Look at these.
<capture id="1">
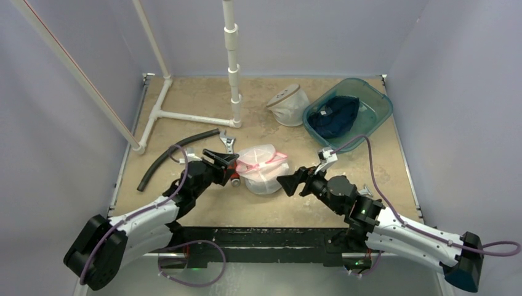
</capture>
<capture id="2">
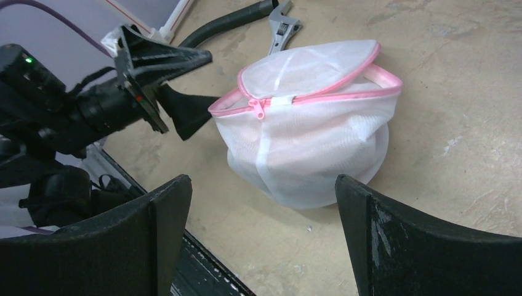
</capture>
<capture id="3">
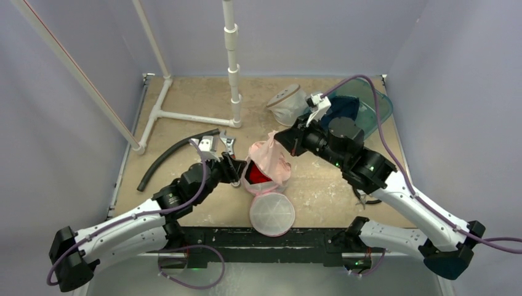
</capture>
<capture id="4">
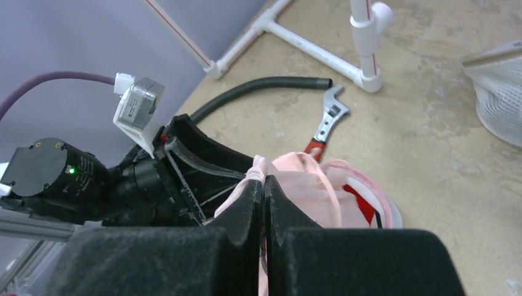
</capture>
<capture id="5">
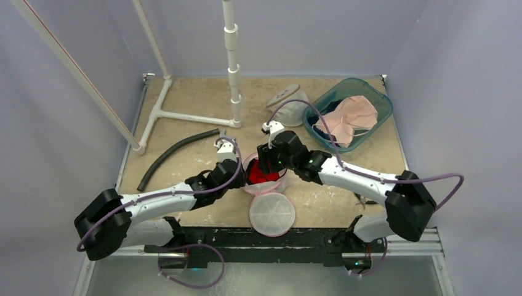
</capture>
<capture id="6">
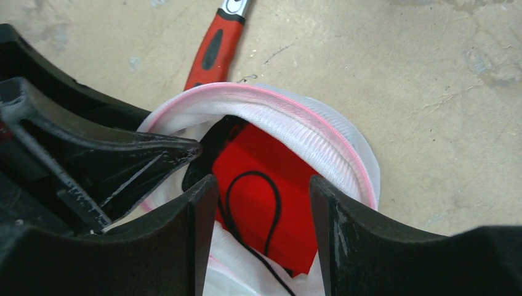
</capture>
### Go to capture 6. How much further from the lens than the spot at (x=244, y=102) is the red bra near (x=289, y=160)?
~2.9 inches

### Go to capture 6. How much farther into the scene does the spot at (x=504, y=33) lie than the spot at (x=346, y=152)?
~3.0 inches

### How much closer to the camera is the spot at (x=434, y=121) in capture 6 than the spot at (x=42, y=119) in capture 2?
1.8 inches

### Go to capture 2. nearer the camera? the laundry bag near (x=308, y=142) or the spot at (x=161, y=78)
The laundry bag near (x=308, y=142)

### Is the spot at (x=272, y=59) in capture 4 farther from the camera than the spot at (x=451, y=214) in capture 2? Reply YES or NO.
YES

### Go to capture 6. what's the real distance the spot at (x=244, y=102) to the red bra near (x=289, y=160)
~3.4 inches

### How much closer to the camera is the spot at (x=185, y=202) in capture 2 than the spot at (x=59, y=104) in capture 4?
17.5 inches

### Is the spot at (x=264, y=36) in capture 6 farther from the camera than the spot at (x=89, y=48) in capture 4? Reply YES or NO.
NO

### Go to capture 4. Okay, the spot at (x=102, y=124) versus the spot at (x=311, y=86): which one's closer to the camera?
The spot at (x=311, y=86)

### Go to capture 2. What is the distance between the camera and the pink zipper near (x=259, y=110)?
~9.8 inches

